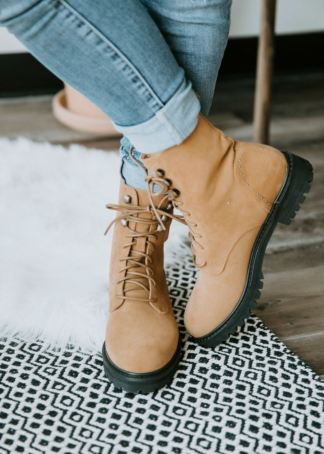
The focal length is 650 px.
1. The rolled denim cuff at (166, 122) or the thick platform sole at (262, 241), which one's closer? Tell me briefly.
Pretty sure it's the rolled denim cuff.
2. longest dimension the thick platform sole at (262, 241)
(in inches) Tell me briefly.
Roughly 11 inches.
3. In the actual world, the rolled denim cuff at (166, 122) is how far from the boot tongue at (140, 246), in inches? Tell me briefly.
About 8 inches apart.
